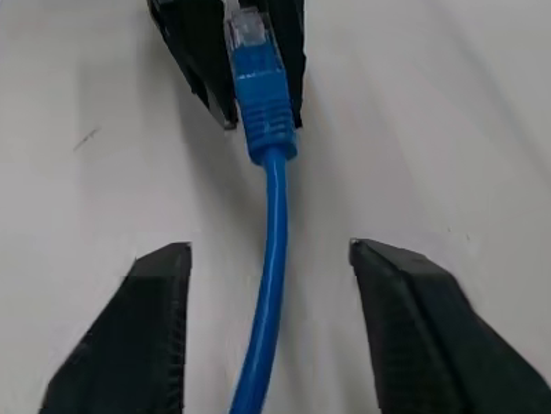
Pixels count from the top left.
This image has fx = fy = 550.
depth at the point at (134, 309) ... 2.9 inches
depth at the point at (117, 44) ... 9.1 inches
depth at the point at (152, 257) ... 3.6 inches
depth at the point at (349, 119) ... 8.7 inches
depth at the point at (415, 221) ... 7.8 inches
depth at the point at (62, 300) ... 6.6 inches
